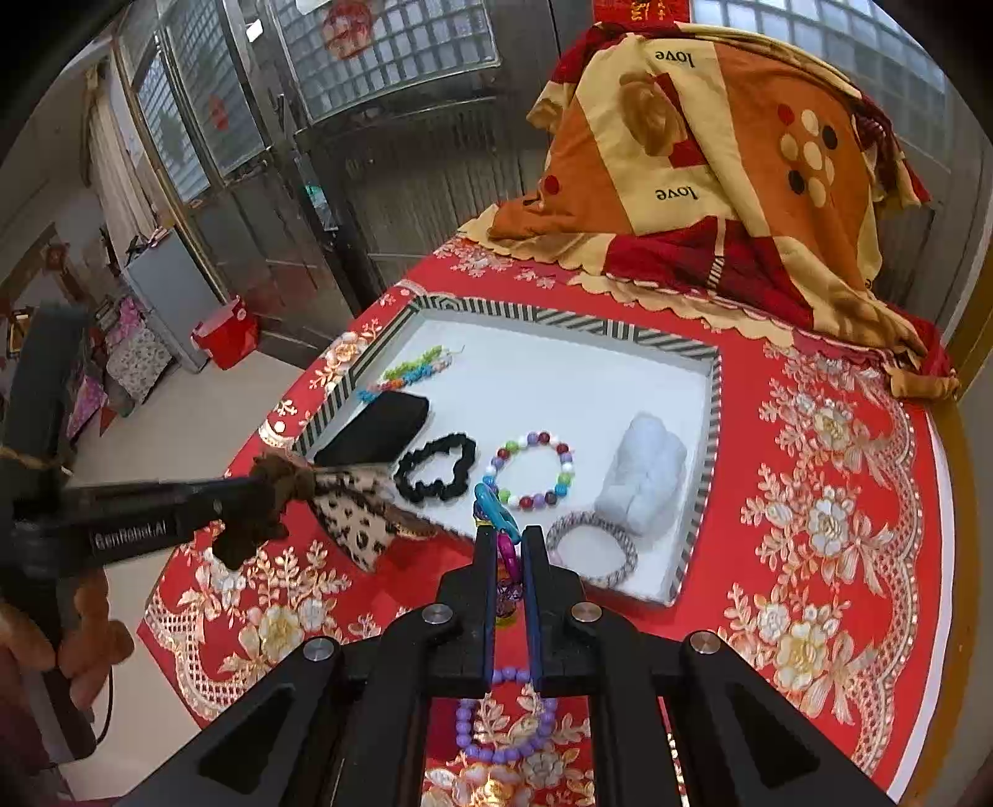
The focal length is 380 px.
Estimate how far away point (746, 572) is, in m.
0.22
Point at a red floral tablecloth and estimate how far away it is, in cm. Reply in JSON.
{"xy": [807, 497], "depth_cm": 23.8}
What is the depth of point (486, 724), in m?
0.20
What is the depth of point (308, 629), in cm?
24.9
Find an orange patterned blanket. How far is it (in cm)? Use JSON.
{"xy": [714, 156], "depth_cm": 33.1}
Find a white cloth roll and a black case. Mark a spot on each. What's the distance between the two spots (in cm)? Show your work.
White cloth roll: pixel (646, 485), depth ≈ 23.1 cm
Black case: pixel (376, 438), depth ≈ 30.0 cm
Offset in the image plane ≈ 19.6 cm
Depth offset = 30.0 - 23.1 = 6.9 cm
Straight-line distance = √(offset in the image plane² + depth offset²) = √(19.6² + 6.9²) = 20.8 cm
